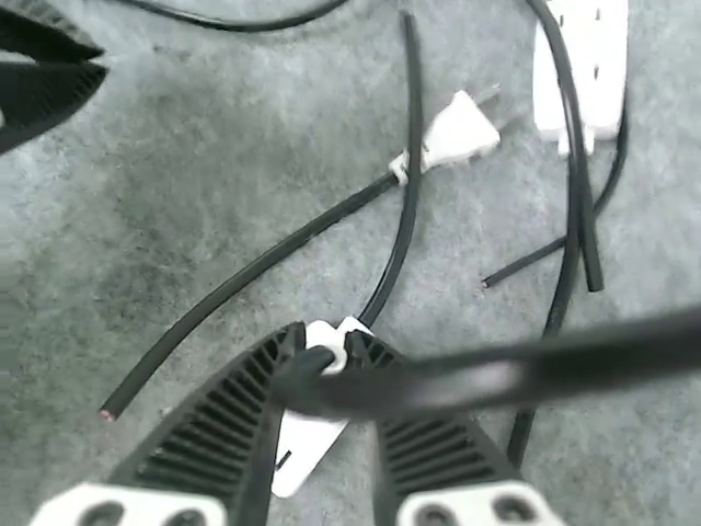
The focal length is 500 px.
> The surface at <427, 88> is less than 4 inches from camera, true?
No
> Give the depth of the surface at <615, 56> relative to the camera. A rough figure will do.
About 7 inches
> Check whether the distance from the camera to the surface at <137, 207> is below 20 inches.
Yes
> How long would a straight line from the surface at <427, 88> to the surface at <318, 269> be? A rough figure will do.
About 3 inches
> Find the distance between the surface at <194, 89> and the camera. A rough figure will do.
About 8 inches
